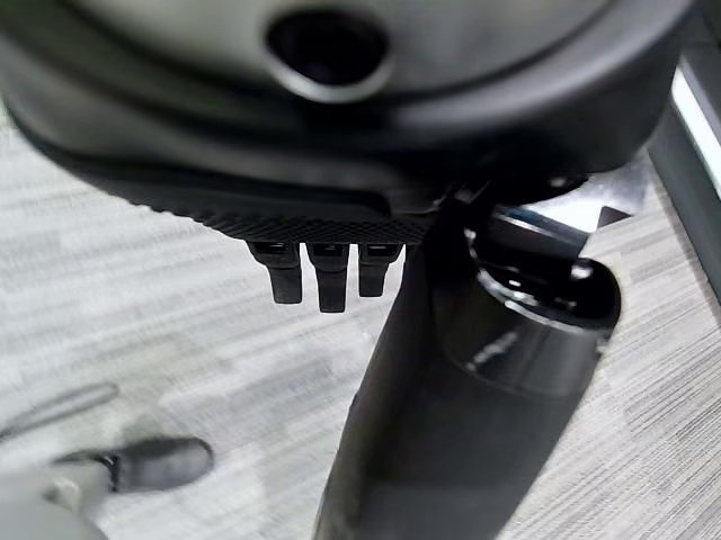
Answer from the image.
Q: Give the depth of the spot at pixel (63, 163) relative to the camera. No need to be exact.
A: Around 60 mm.
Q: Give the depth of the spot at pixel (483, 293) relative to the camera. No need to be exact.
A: Around 62 mm.
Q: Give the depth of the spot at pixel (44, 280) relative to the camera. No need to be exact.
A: Around 495 mm.
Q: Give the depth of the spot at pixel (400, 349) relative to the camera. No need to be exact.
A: Around 76 mm.
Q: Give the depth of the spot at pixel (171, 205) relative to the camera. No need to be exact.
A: Around 70 mm.
